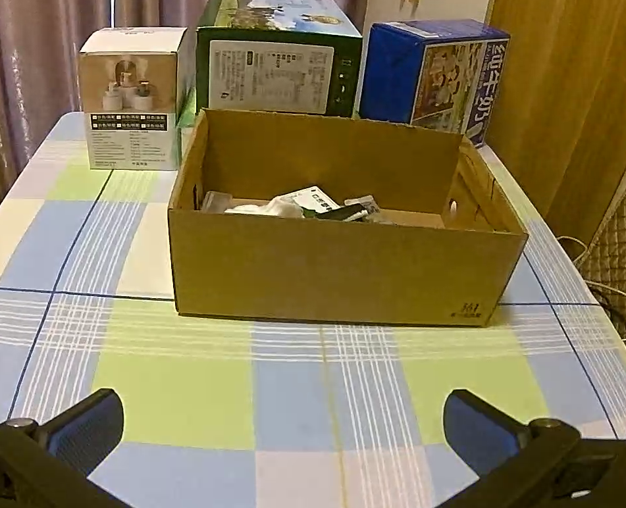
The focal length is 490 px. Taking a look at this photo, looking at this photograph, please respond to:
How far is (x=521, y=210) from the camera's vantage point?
0.73 m

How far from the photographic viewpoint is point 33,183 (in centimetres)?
62.7

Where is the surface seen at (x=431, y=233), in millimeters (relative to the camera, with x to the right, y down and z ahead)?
(106, -18, 433)

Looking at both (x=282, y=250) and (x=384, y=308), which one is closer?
(x=282, y=250)

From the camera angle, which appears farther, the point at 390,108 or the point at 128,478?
the point at 390,108

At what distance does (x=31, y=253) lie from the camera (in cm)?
52.0

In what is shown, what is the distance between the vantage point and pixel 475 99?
30.32 inches

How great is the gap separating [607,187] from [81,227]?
1.16 m

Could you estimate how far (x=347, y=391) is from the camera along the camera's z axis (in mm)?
443

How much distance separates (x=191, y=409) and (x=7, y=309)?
23.9cm

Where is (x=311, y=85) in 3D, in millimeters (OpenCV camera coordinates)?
(0, -213, 597)

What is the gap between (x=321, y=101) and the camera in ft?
2.01

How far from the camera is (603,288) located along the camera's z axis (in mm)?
1025

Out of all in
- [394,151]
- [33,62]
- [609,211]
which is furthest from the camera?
[33,62]

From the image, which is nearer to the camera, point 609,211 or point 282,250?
point 282,250

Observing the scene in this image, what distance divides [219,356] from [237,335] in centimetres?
3.1

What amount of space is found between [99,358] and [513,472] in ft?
1.42

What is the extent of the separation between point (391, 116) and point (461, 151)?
0.413 ft

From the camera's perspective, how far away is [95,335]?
450mm

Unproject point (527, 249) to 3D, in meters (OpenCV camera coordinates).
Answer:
(0.305, -0.008, 0.654)

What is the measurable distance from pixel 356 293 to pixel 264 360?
110mm

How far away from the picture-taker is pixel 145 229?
58.1cm

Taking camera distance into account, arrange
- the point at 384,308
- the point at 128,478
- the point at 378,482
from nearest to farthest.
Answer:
the point at 128,478 → the point at 378,482 → the point at 384,308
